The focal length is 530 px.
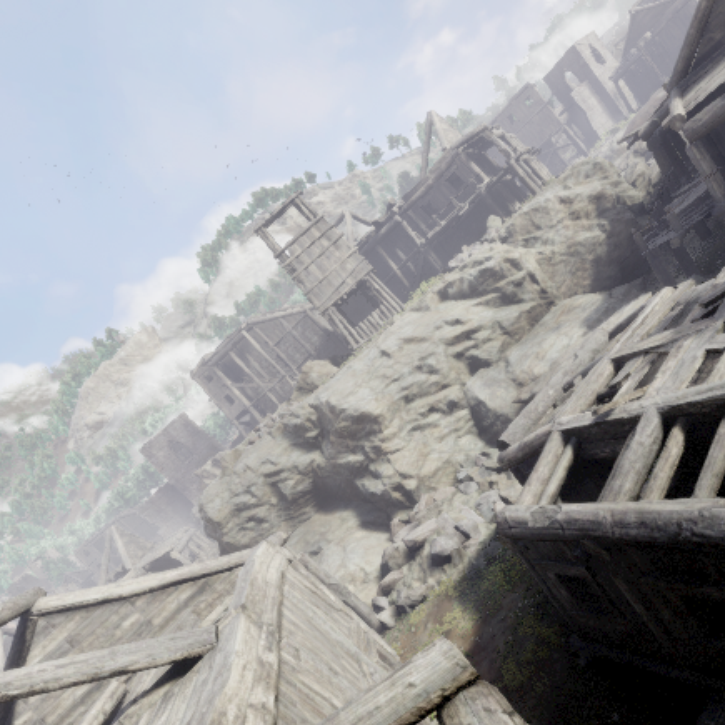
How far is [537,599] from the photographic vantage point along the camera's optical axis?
1129 centimetres

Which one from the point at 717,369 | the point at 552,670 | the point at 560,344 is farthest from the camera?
the point at 560,344

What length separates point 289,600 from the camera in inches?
416

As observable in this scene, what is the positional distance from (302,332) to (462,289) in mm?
27898

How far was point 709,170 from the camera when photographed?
14.7m

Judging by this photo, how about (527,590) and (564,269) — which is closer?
(527,590)

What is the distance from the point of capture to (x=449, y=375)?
20.8 meters

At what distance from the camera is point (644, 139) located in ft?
69.3

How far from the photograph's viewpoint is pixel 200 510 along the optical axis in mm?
26370

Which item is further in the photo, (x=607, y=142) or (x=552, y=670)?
(x=607, y=142)

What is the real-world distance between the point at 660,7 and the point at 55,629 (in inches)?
2648

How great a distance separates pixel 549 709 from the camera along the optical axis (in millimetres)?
8631

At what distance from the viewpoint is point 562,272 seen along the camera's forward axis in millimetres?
23592

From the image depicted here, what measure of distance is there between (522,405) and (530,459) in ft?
25.1

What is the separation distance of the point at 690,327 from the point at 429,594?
1003 centimetres

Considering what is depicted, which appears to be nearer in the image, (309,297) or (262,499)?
(262,499)

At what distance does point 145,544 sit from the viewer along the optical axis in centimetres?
4066

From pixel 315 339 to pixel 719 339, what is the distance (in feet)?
140

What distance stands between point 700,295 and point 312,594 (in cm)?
1066

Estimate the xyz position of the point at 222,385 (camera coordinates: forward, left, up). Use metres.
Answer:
(53.22, 13.31, -2.48)

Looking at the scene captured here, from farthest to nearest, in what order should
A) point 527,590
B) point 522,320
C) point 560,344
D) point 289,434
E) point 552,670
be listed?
point 289,434, point 522,320, point 560,344, point 527,590, point 552,670

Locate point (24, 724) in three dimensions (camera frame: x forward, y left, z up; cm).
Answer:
(1192, 753, -811)

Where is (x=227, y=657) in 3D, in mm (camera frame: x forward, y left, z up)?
(6892, 1778, -3917)
